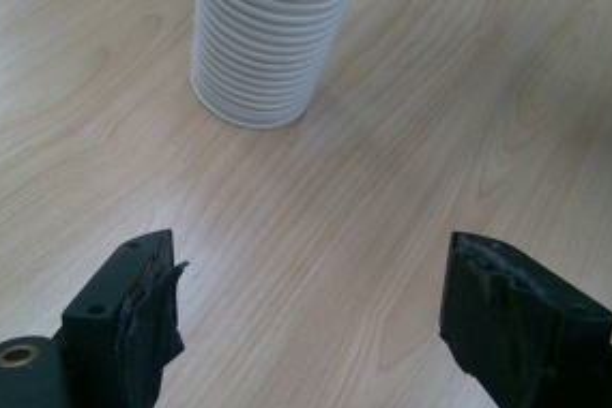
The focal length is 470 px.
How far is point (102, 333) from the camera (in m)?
0.070
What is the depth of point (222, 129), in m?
0.257
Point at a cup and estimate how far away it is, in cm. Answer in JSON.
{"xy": [263, 46], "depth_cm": 21.8}
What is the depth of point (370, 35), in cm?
31.5
